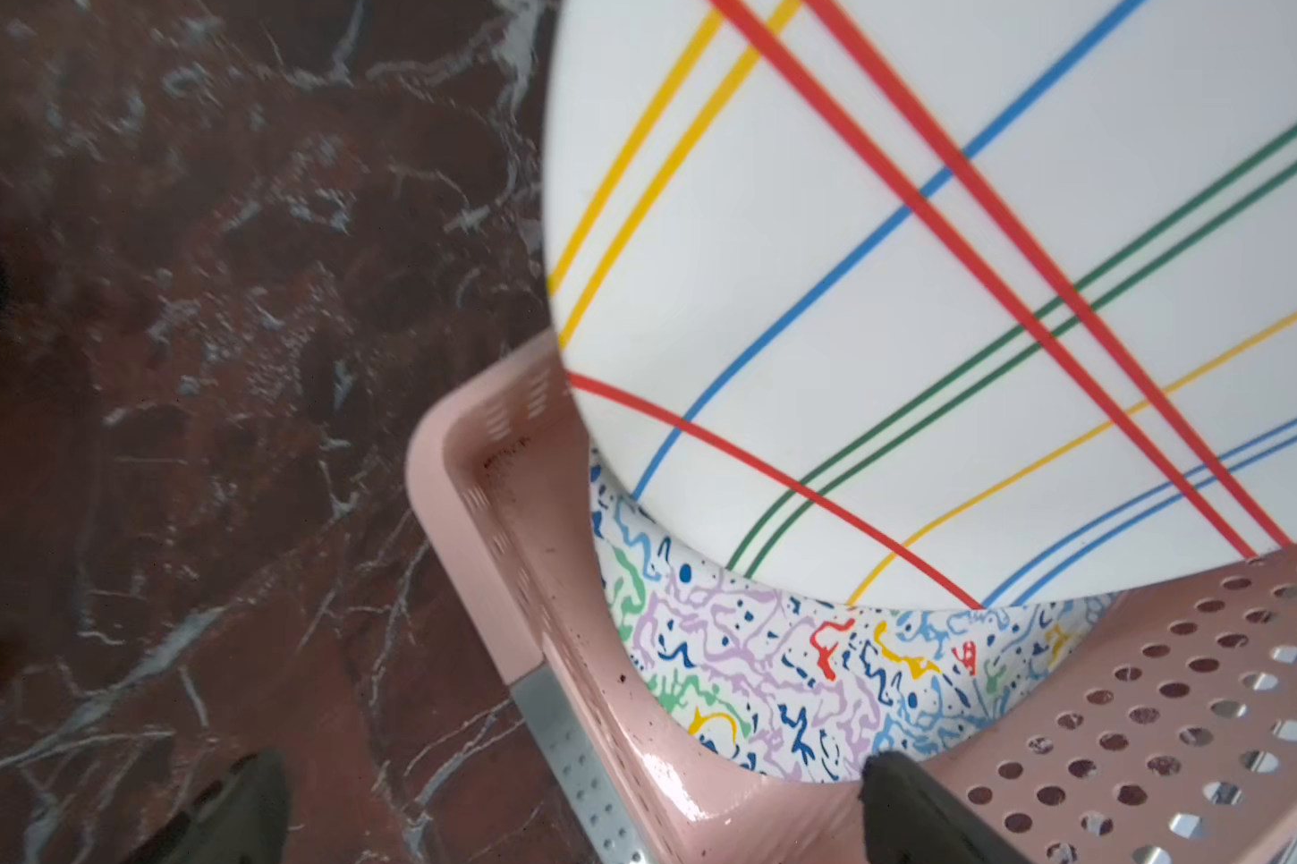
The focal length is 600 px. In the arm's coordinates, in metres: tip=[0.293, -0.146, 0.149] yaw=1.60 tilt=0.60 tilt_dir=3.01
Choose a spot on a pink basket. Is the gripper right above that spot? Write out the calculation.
Pink basket: pixel (1243, 682)
Spot straight below the gripper: (547, 684)
Error right in the picture ≈ 0.238 m
Error up in the picture ≈ -0.016 m
Picture right, in the arm's axes = (cos(yaw), sin(yaw)) = (cos(1.60), sin(1.60)) = (-0.029, 1.000)
Picture up, in the arm's axes = (-sin(yaw), cos(yaw)) = (-1.000, -0.029)
Move = error right × picture right + error up × picture up = 0.238 × (-0.029, 1.000) + (-0.016) × (-1.000, -0.029) = (0.009, 0.238) m
New position = tip + move = (0.293, -0.146) + (0.009, 0.238) = (0.302, 0.092) m
Length of the move = √(0.009² + 0.238²) = 0.238 m
Lined up (within 0.02 m)? 0.238 ≥ 0.02, so no
